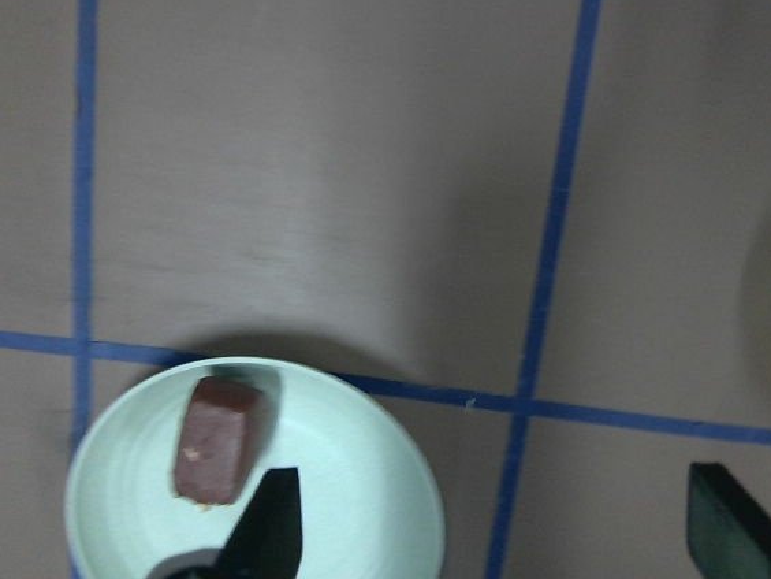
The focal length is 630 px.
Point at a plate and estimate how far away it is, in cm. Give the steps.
Location: (372, 511)
Edges: (71, 468), (428, 468)
Size in pixels = 428 − 71 = 357 px
Real size ≈ 18.5 cm
Distance from the camera = focal length × real size ÷ size in pixels = 630 × 18.5 ÷ 357 = 32.6 cm
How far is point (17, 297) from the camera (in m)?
0.334
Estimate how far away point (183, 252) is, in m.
0.330
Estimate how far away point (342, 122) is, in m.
0.318
